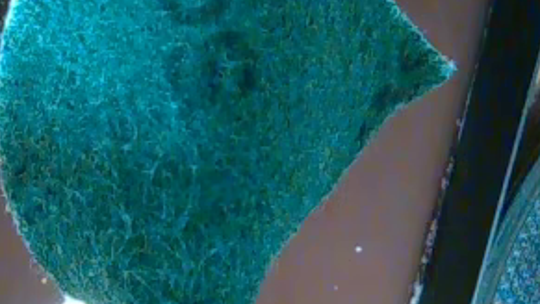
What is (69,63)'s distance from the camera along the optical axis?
7.4 centimetres

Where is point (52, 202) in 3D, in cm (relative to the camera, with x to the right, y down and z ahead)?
(-2.7, 0.6, 7.3)

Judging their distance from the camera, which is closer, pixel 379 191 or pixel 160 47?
pixel 160 47

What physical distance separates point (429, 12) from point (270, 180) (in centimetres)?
16.8

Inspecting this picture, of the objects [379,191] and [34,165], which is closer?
[34,165]

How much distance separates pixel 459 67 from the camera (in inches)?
8.91

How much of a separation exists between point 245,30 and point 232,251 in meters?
0.03

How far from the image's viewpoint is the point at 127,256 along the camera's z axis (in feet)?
0.23

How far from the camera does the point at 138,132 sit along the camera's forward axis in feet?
0.24

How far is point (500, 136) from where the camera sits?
204 mm

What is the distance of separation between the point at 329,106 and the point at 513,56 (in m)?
0.15

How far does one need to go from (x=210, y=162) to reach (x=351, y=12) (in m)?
0.03

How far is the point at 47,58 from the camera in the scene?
7.4 cm

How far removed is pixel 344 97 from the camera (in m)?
0.08

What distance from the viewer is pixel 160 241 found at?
2.81 inches

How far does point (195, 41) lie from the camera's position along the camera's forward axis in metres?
0.07

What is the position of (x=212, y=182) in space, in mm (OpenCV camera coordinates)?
(-7, 4, 73)

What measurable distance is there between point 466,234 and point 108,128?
0.540 feet

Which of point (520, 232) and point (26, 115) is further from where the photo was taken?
point (520, 232)

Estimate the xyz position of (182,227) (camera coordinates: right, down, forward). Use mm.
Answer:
(-11, 9, 72)
